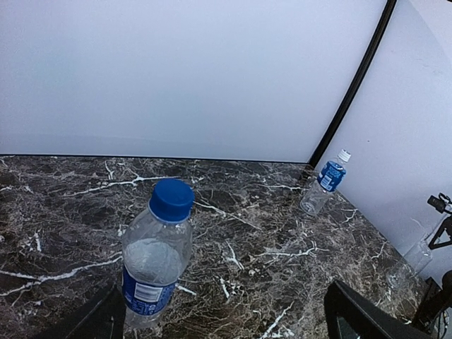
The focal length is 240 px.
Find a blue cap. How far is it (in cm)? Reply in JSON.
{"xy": [171, 200], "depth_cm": 16.6}
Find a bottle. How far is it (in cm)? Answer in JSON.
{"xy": [157, 236], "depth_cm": 17.5}
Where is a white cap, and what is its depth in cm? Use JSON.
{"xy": [344, 155], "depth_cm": 58.5}
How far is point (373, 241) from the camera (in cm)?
66.5
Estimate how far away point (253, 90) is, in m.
0.687
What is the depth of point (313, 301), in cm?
40.4
